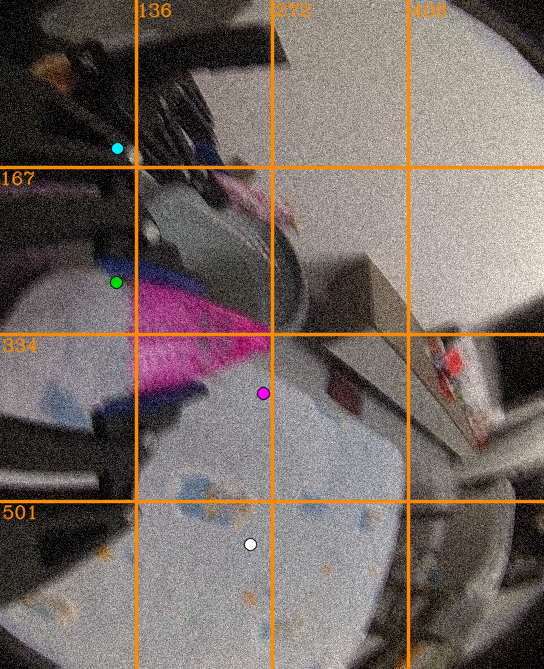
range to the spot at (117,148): 2.1 inches
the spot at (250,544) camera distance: 8.2 inches
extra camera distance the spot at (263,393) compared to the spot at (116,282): 2.6 inches
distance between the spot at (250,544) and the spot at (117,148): 12.6 inches
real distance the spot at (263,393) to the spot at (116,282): 7.8 inches
